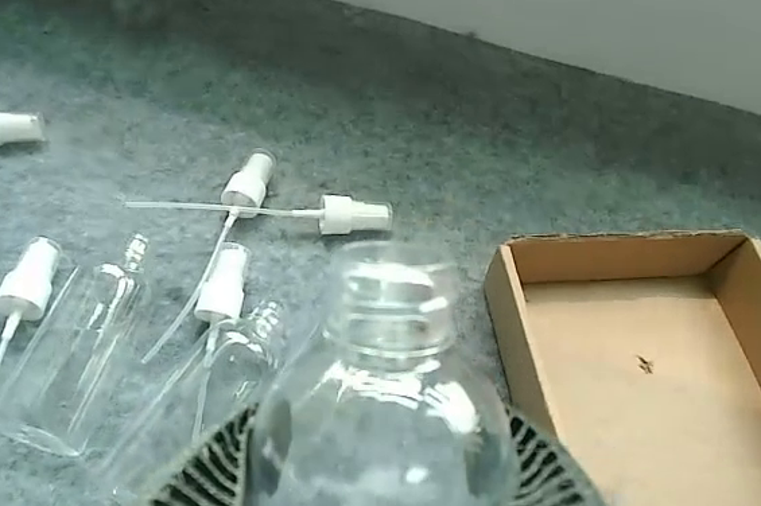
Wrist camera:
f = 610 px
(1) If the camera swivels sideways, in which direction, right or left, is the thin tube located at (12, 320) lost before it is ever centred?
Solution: right
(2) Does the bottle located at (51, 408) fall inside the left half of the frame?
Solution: yes
